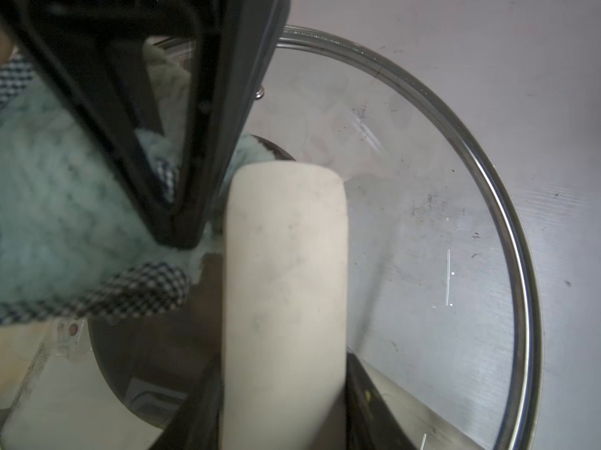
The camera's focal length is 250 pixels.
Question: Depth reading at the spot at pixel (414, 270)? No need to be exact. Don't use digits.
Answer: Thirty-one centimetres

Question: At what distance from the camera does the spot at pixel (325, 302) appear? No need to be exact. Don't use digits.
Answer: Eight centimetres

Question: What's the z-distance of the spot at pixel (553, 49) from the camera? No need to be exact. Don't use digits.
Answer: Thirty-four centimetres

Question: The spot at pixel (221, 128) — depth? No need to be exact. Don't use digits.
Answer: Six centimetres

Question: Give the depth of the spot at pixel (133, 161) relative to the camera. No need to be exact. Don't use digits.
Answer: Seven centimetres

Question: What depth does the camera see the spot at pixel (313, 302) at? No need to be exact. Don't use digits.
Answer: Eight centimetres

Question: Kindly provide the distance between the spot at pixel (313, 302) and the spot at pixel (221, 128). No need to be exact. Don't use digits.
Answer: Six centimetres

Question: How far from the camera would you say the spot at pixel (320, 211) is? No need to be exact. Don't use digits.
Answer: Eight centimetres

